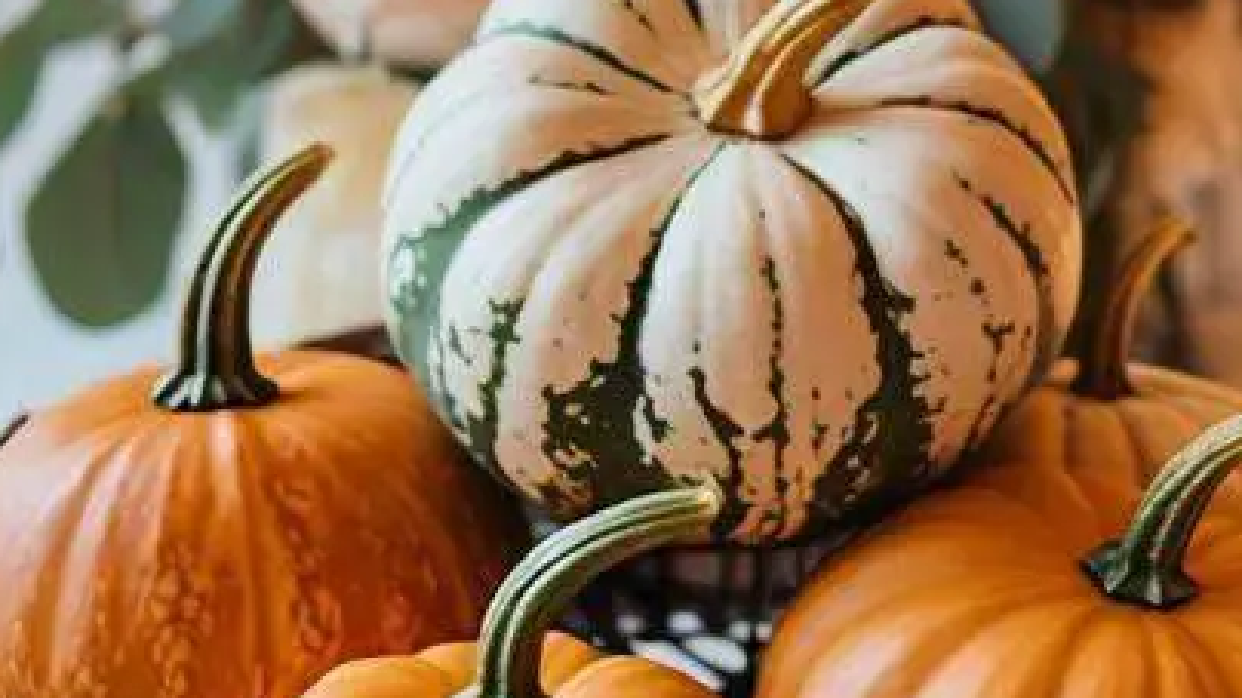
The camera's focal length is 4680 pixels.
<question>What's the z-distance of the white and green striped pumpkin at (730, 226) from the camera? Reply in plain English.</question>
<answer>The camera is separated from the white and green striped pumpkin at (730, 226) by 80.2 cm.</answer>
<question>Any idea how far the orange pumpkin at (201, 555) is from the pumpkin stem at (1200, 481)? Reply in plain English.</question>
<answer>A straight line from the orange pumpkin at (201, 555) to the pumpkin stem at (1200, 481) would be 17.6 cm long.</answer>
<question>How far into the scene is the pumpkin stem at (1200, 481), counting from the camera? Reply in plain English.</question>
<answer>Relative to the camera, the pumpkin stem at (1200, 481) sits at a depth of 77.6 cm.</answer>
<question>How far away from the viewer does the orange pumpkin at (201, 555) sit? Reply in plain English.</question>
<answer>The picture puts the orange pumpkin at (201, 555) at a depth of 81.4 cm.</answer>
